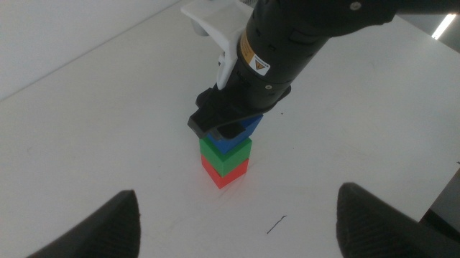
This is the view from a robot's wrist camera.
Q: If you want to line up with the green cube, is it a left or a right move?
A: left
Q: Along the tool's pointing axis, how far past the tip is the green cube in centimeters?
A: approx. 26.4 centimeters
